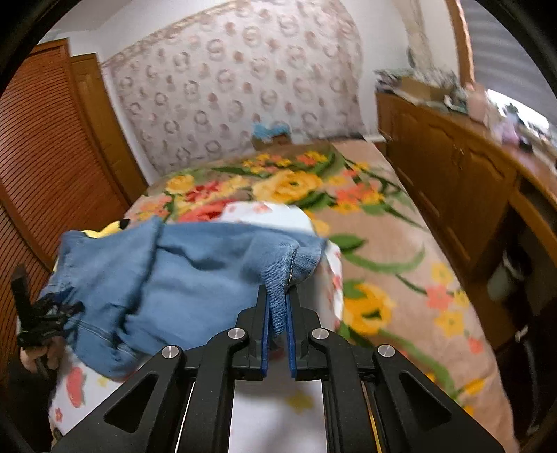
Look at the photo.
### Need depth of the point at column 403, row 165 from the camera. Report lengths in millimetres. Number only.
1356

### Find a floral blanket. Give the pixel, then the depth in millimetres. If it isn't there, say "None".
column 366, row 223, 615 mm

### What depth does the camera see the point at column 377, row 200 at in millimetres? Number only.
693

